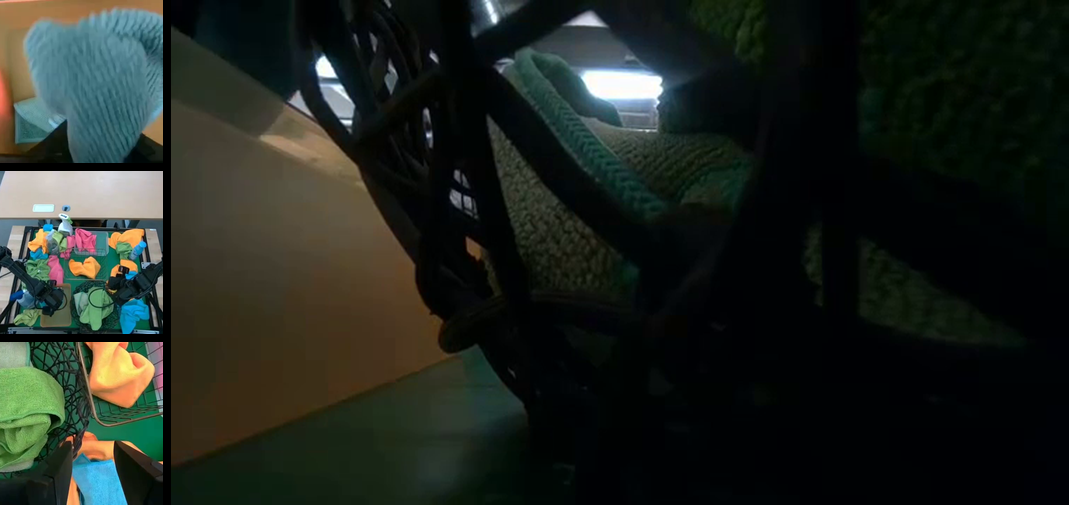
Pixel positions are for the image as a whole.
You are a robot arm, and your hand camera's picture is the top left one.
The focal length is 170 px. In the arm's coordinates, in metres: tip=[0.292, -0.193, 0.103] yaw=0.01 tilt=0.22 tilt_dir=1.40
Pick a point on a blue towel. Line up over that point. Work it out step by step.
Blue towel: at (111, 87)
Spot straight below the gripper: (86, 121)
Gap right in the picture: about 0.005 m
Gap up in the picture: about 0.026 m
Picture right, in the arm's axes = (cos(yaw), sin(yaw)) = (cos(0.01), sin(0.01)) = (1.000, 0.010)
Picture up, in the arm's axes = (-sin(yaw), cos(yaw)) = (-0.010, 1.000)
Move = gap right * picture right + gap up * picture up = 0.005 * (1.000, 0.010) + 0.026 * (-0.010, 1.000) = (0.005, 0.026) m
Goal = tip + move = (0.292, -0.193) + (0.005, 0.026) = (0.297, -0.167) m
Distance to move = sqrt(0.005^2 + 0.026^2) = 0.026 m
Already lined up (within 0.02 m)? 0.026 >= 0.02, so no
